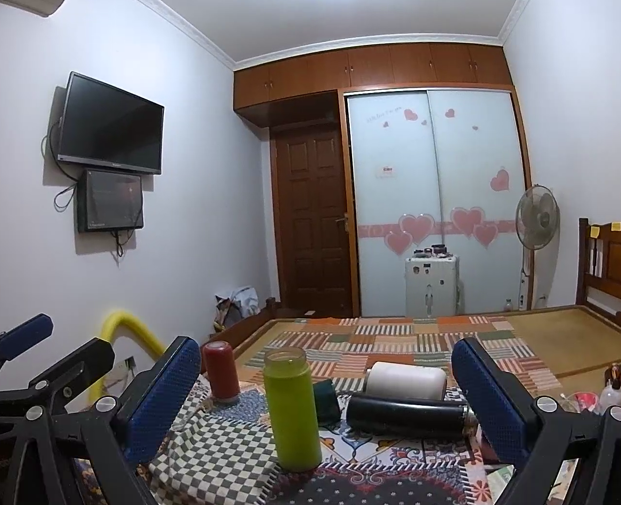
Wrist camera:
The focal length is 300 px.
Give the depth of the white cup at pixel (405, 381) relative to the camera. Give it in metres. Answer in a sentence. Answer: In camera coordinates, the white cup at pixel (405, 381) has a depth of 0.45 meters.
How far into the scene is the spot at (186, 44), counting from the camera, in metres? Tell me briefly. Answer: The spot at (186, 44) sits 1.73 meters from the camera.
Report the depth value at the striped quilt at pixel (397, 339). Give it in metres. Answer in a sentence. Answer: From the lens, the striped quilt at pixel (397, 339) is about 1.27 meters away.
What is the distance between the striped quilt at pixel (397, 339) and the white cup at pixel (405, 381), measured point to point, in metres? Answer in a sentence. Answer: The straight-line distance between the striped quilt at pixel (397, 339) and the white cup at pixel (405, 381) is 0.87 meters.
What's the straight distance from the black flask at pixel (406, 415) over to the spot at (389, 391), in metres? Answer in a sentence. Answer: The black flask at pixel (406, 415) and the spot at (389, 391) sit about 0.07 meters from each other.
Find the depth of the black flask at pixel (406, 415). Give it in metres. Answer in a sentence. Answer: The distance from the camera to the black flask at pixel (406, 415) comes out to 0.38 meters.
